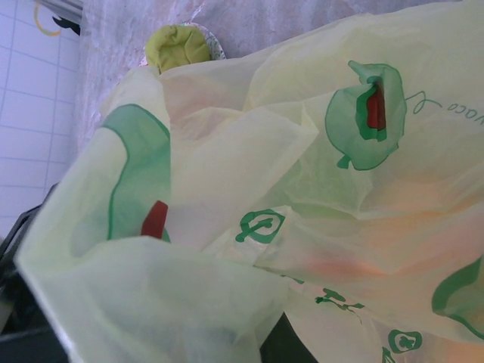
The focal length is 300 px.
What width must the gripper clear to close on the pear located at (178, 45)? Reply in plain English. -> About 41 mm.
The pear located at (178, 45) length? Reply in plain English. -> I make the pear located at (178, 45) about 62 mm.
